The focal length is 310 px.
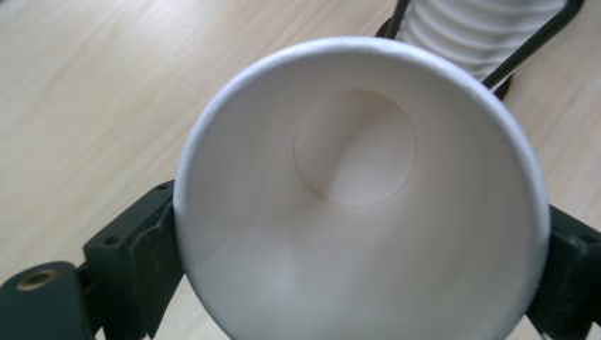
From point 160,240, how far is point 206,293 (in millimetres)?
19

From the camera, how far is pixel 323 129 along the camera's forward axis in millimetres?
99

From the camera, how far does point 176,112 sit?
24.1 centimetres

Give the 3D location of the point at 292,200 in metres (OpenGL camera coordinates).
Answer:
(-0.002, -0.010, -0.100)

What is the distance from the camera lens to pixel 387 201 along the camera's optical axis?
10.3cm

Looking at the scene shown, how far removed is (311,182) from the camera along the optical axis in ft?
0.358

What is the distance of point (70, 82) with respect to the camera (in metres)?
0.254

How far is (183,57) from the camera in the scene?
25.8 centimetres

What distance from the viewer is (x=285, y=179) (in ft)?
0.325

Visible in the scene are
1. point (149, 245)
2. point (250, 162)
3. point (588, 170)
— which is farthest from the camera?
point (588, 170)

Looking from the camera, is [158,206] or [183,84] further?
[183,84]

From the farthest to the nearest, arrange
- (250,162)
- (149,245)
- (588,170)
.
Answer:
(588,170) → (250,162) → (149,245)

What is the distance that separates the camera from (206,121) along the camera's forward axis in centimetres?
6.2

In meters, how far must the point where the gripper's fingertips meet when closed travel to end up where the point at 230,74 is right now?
0.175

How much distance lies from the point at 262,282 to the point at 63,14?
0.332 metres

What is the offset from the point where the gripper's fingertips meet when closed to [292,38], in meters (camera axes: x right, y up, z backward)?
(-0.016, 0.117, -0.147)

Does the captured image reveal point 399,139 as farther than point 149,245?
Yes

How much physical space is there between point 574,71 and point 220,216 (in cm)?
29.9

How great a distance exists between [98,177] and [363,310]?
223mm

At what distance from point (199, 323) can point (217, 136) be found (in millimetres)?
170

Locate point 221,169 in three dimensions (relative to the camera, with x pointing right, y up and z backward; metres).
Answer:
(-0.019, 0.000, -0.075)

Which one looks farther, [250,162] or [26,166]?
[26,166]

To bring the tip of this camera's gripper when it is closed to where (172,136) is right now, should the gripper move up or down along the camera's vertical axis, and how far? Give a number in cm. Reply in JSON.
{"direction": "up", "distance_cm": 3.2}

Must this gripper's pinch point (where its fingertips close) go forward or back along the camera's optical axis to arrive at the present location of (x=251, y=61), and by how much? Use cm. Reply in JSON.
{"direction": "forward", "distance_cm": 14.1}

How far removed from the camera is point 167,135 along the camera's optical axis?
235 millimetres

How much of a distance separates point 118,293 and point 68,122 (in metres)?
0.245

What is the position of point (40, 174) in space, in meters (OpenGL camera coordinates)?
(-0.194, -0.004, -0.228)
